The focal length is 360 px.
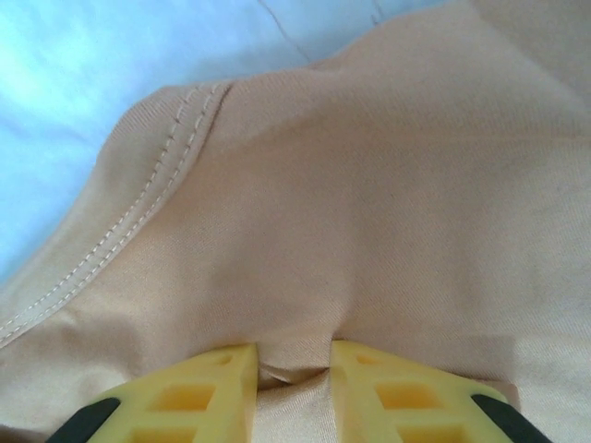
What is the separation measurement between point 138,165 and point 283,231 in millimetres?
33

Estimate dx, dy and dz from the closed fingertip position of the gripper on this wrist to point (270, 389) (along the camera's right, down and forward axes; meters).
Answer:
(-0.006, 0.009, 0.003)

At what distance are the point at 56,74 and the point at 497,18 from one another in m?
0.082

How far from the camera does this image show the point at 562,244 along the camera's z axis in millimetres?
78

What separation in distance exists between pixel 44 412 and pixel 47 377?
0.59 inches

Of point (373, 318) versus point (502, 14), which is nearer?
point (502, 14)

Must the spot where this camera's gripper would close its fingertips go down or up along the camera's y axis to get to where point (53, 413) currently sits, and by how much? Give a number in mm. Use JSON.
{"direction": "down", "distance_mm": 20}

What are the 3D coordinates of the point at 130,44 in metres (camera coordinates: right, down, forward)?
(-0.029, -0.032, 0.065)

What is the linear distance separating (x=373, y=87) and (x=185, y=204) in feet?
0.146

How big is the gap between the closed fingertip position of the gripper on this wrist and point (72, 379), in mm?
59

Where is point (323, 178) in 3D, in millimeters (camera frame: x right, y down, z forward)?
(7, -9, 75)

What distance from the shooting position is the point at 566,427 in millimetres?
99

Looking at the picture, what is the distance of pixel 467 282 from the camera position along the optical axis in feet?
0.268

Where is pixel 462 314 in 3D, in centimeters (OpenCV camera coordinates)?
(4.0, 2.1, 8.4)

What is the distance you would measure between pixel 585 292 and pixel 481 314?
0.077 feet

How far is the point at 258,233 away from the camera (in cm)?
7.9

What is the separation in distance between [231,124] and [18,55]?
0.137 ft

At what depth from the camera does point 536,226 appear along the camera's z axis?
78 mm

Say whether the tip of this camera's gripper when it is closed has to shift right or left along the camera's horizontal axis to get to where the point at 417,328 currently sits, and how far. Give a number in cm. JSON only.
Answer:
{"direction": "right", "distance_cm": 2.9}

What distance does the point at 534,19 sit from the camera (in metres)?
0.063

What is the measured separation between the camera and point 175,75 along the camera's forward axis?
0.218 ft

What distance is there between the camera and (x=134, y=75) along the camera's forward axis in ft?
0.220

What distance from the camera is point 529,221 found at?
0.077 metres

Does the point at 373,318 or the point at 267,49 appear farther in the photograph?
the point at 373,318
